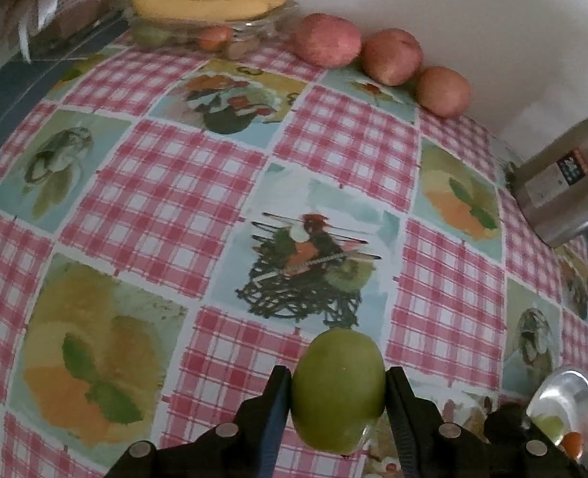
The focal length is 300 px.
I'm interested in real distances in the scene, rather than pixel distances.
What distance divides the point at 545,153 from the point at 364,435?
39.3 centimetres

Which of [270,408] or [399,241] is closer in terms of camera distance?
[270,408]

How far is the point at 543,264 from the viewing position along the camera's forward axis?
0.273 meters

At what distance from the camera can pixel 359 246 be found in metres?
0.216

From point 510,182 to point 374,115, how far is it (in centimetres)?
21.7

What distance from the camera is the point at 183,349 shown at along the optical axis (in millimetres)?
160

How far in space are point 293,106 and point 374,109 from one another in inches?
3.67

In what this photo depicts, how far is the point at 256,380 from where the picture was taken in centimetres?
16.1

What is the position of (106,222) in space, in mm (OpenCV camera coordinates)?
(-134, -18, 182)

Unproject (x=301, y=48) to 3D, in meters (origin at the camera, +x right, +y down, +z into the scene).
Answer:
(0.000, -0.223, 0.296)

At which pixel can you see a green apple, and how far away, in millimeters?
(336, 389), 94 millimeters

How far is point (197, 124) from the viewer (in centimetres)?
23.4

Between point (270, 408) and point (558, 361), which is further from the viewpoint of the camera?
point (558, 361)

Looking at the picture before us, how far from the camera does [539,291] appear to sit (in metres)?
0.250

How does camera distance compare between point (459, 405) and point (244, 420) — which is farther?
point (459, 405)

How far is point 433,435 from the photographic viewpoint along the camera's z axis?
0.198 feet

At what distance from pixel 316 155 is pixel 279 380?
0.192 m

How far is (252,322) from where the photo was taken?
0.176 m
